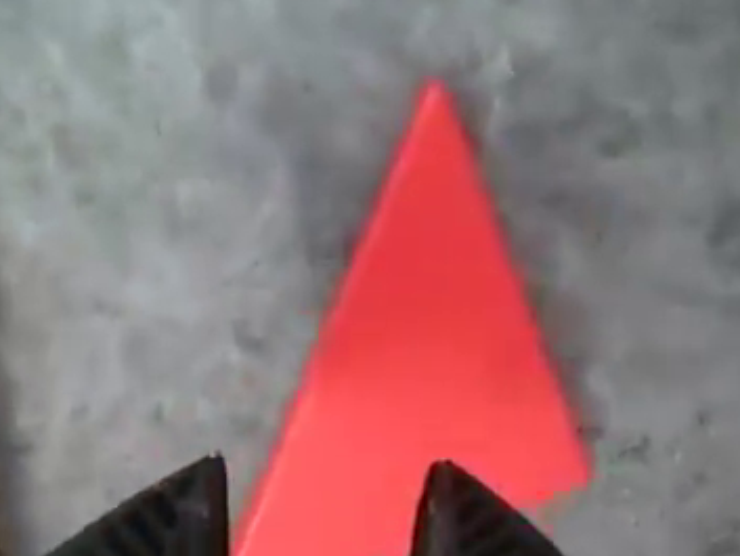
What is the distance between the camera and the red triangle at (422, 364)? About 15.3 cm.
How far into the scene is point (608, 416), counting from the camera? About 15.8 cm.
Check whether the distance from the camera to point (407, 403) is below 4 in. No.
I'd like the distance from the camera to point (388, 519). About 16.0 cm.
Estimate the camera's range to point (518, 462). About 15.8 cm.
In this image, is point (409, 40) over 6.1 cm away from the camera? Yes.
